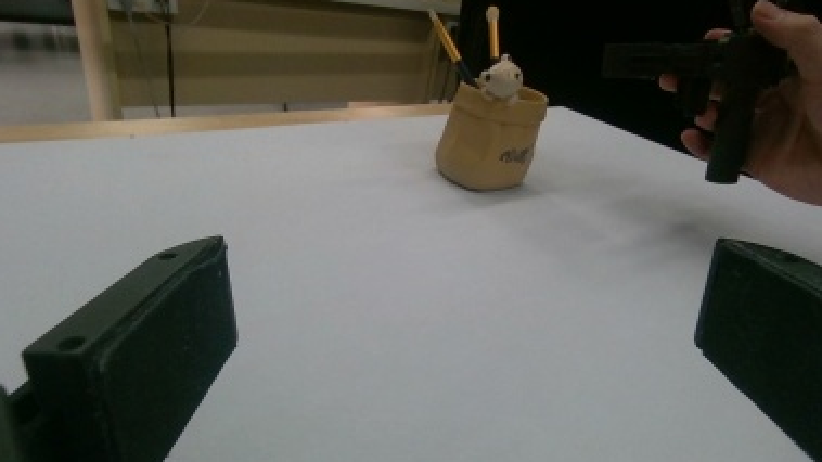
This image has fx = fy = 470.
Measured side to side, is the tan pouch-shaped cup larger than 4 inches?
No
Work out how far the tan pouch-shaped cup is from the camera's viewpoint. I need it in inches. Round it.
The tan pouch-shaped cup sits about 15 inches away.
